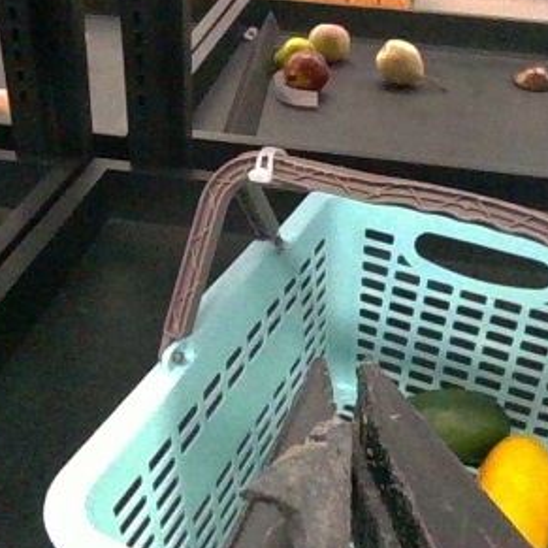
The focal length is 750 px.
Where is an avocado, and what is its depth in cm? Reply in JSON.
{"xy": [464, 419], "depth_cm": 59.3}
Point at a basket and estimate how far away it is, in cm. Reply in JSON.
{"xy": [241, 383], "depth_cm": 50.4}
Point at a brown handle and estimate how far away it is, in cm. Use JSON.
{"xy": [466, 209], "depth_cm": 37.0}
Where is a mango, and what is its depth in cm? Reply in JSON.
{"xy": [520, 486], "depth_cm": 52.9}
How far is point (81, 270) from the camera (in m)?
0.847
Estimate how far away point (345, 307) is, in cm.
64.8
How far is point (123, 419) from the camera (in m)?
0.397
